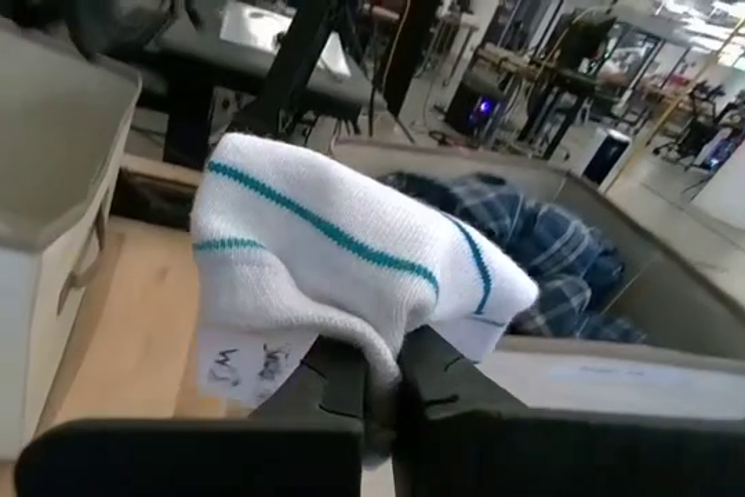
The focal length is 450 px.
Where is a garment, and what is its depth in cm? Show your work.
Position in the image: (330, 257)
Endpoints: (192, 220), (504, 330)
Apparent span = √((504 − 192)² + (330 − 220)²) = 331 px
Physical span ≈ 7.5 cm
Depth = focal length × physical span / apparent span = 450 × 7.5 / 331 = 10.2 cm
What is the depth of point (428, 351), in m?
0.08
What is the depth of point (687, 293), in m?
0.38
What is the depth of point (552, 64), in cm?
365.1
